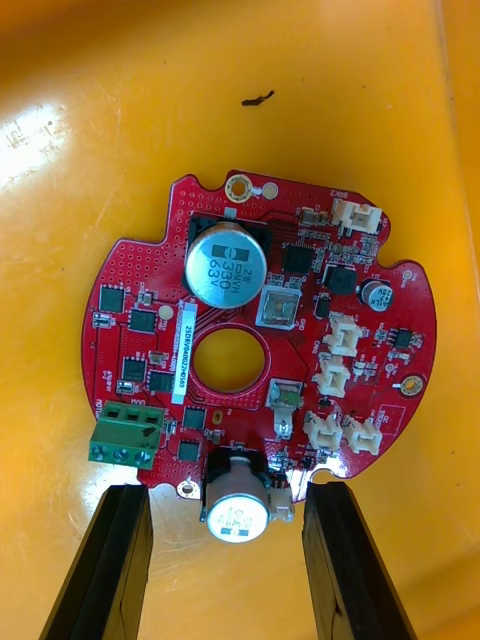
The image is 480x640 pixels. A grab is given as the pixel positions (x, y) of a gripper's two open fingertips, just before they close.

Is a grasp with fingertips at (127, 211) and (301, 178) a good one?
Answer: No

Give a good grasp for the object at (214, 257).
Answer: [[141, 271], [308, 243]]

